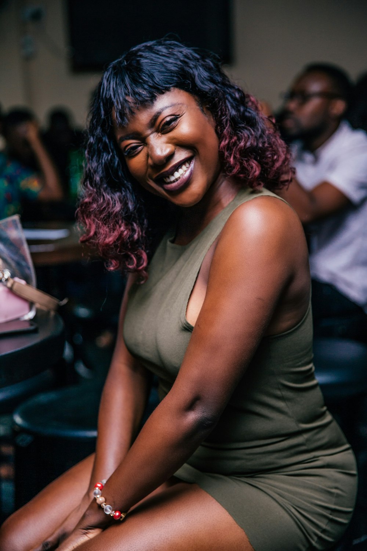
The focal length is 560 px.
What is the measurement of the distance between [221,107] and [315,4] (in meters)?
5.18

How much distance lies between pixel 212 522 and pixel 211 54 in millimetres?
954

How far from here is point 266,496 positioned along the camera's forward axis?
1.03m

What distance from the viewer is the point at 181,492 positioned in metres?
1.06

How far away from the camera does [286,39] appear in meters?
5.78

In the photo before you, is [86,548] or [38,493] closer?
[86,548]

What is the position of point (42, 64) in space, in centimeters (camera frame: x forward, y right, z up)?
(654, -164, 245)

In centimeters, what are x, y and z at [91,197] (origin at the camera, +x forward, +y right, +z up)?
(131, -22, 18)

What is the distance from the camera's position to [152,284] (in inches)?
49.6

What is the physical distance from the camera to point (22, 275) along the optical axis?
1418 millimetres

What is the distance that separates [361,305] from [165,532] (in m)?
1.60

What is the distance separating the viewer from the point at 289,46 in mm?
5781

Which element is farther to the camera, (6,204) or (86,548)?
(6,204)

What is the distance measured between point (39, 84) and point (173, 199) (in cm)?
608

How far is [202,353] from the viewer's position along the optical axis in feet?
3.19

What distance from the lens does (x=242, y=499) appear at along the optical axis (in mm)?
1019

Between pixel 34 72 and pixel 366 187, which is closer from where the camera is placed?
pixel 366 187

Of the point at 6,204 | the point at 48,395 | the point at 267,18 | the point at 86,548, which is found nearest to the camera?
the point at 86,548

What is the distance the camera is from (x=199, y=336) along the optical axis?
38.6 inches

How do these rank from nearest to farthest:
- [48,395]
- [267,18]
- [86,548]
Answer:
1. [86,548]
2. [48,395]
3. [267,18]

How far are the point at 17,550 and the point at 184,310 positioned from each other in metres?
0.60

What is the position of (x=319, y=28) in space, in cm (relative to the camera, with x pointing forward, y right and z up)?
(561, 137, 247)

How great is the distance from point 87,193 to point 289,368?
0.62 meters
